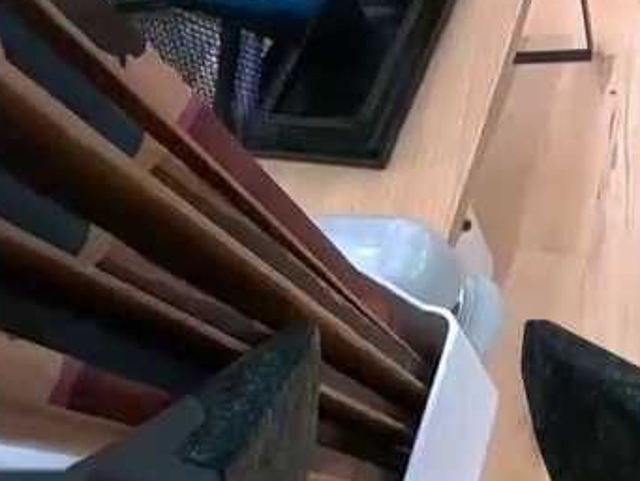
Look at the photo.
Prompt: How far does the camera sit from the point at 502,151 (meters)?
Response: 0.435 meters, roughly.

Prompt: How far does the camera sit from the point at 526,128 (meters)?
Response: 0.436 meters, roughly.

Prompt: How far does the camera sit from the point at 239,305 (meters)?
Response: 0.103 meters, roughly.

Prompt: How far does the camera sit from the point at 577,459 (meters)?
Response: 0.083 meters, roughly.

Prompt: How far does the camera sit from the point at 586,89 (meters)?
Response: 0.430 meters, roughly.

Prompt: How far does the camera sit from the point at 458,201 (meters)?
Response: 0.252 meters, roughly.

